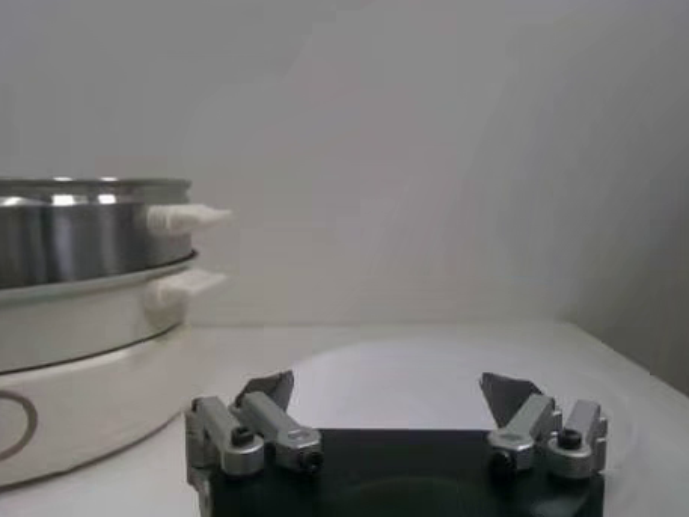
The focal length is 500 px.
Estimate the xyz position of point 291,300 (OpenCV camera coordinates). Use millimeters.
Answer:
(-83, 67, 788)

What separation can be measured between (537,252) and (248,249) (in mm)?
462

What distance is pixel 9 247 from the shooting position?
1.106ft

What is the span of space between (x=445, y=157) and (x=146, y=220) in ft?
1.602

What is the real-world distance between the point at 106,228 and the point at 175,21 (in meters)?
0.474

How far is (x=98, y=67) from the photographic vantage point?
733 millimetres

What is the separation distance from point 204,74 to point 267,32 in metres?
0.111

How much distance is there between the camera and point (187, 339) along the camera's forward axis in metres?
0.488

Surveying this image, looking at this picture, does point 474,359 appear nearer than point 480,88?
Yes

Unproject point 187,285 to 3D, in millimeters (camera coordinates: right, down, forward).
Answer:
(-132, 23, 424)

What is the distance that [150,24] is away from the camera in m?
0.723

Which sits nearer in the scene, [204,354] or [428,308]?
[204,354]

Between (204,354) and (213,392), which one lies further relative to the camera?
(204,354)

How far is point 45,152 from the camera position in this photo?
75.5 centimetres

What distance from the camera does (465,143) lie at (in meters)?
0.755

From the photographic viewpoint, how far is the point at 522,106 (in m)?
0.747

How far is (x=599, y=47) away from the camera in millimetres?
734
